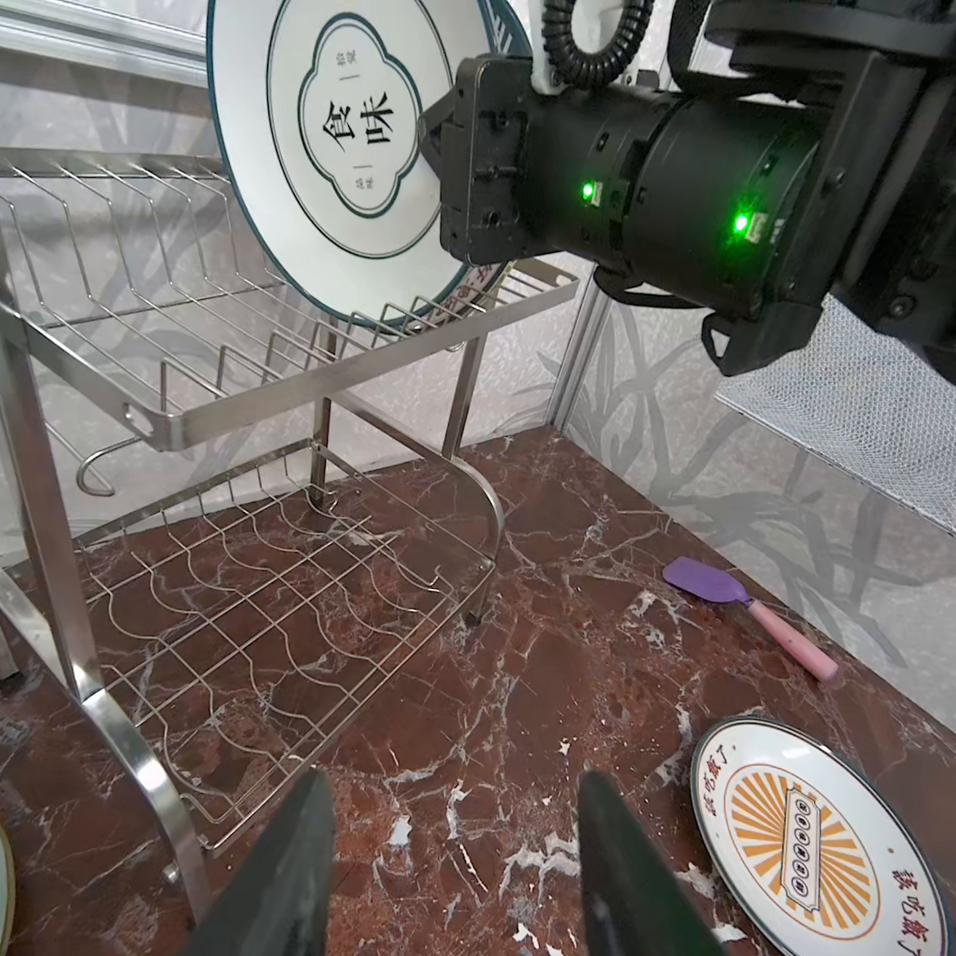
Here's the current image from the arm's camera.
Distance and direction, both horizontal and vertical, from the gripper's aim to the motif plate seen at (x=328, y=170), in cm?
Answer: 7.8 cm left; 9.9 cm up
remaining fingertip advance to the motif plate seen at (x=328, y=170), in cm?
Answer: 32.2 cm
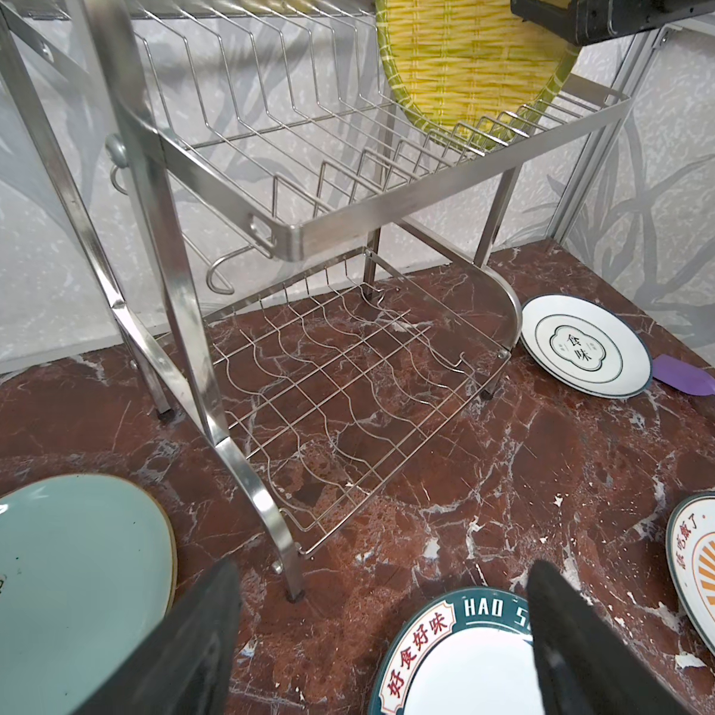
remaining fingertip advance to the celadon plate seen at (x=23, y=557), in cm?
Answer: 16.6 cm
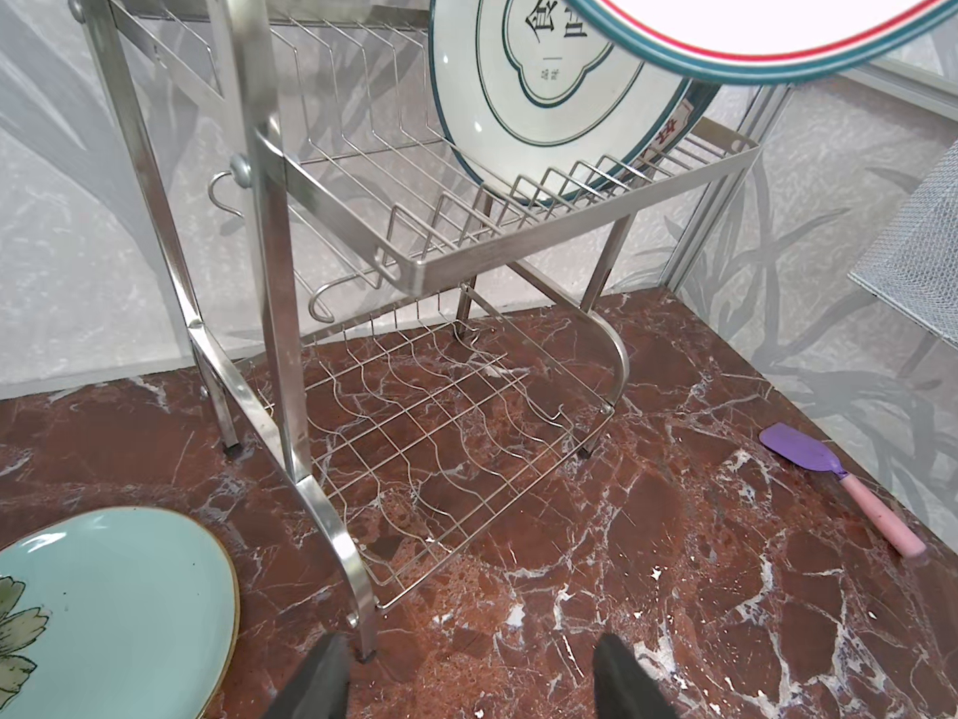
remaining fingertip advance to the celadon plate seen at (x=61, y=630), in cm?
Answer: 16.7 cm
